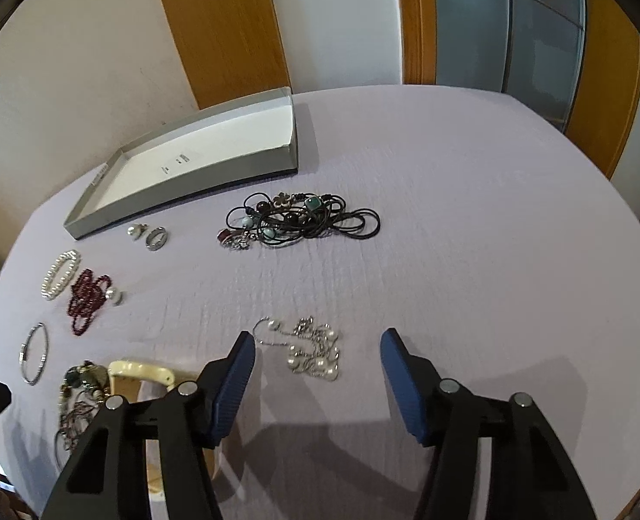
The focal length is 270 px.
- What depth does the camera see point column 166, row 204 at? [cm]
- Depth: 22.7 centimetres.
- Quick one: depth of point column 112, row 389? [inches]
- The depth is 3.7 inches.
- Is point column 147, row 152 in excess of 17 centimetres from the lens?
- yes
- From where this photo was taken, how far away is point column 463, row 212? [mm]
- Depth: 171 millimetres.
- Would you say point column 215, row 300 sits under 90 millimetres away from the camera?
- no
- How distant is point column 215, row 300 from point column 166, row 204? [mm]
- I get 138 millimetres.
